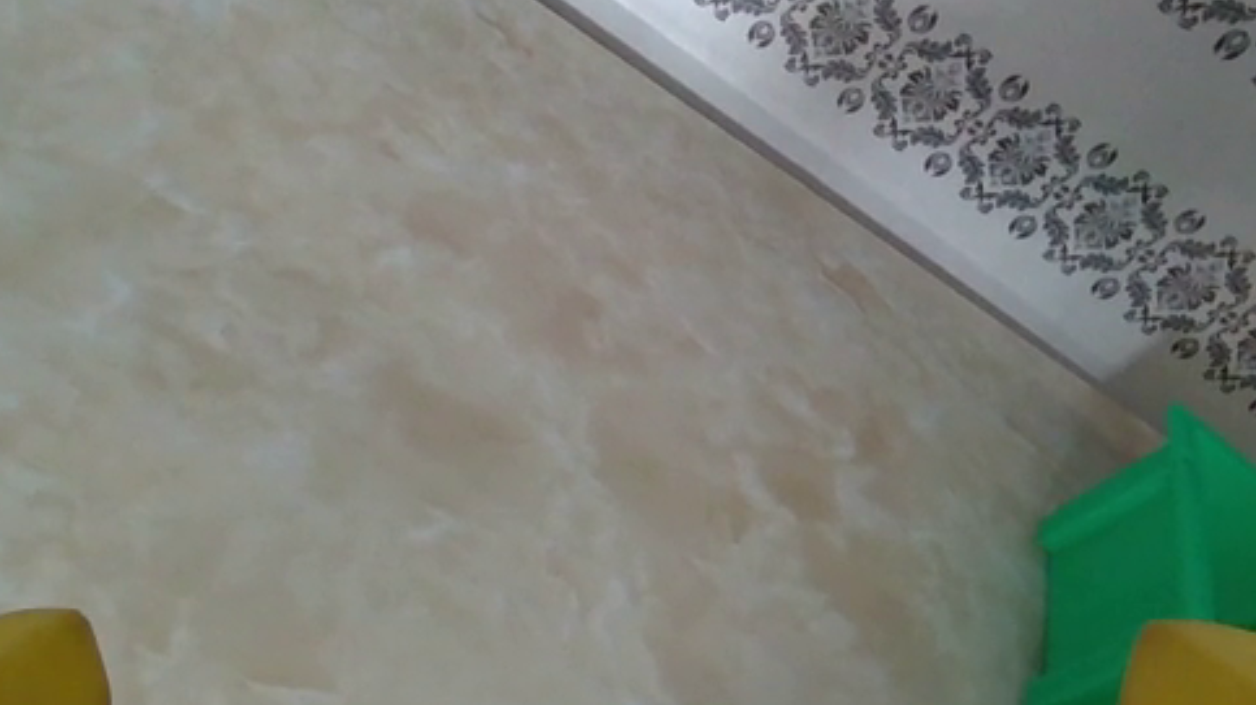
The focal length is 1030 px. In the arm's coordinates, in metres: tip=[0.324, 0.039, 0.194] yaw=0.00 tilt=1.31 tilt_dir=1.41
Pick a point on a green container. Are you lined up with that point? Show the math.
Green container: at (1184, 534)
Spot straight below the gripper: below the picture
Error right in the picture ≈ 0.302 m
Error up in the picture ≈ 0.166 m
Picture right, in the arm's axes = (cos(yaw), sin(yaw)) = (cos(0.00), sin(0.00)) = (1.000, 0.000)
Picture up, in the arm's axes = (-sin(yaw), cos(yaw)) = (0.000, 1.000)
Move = error right × picture right + error up × picture up = 0.302 × (1.000, 0.000) + 0.166 × (0.000, 1.000) = (0.302, 0.166) m
Goal = tip + move = (0.324, 0.039) + (0.302, 0.166) = (0.626, 0.205) m
Length of the move = √(0.302² + 0.166²) = 0.345 m
Lined up (within 0.02 m)? 0.345 ≥ 0.02, so no
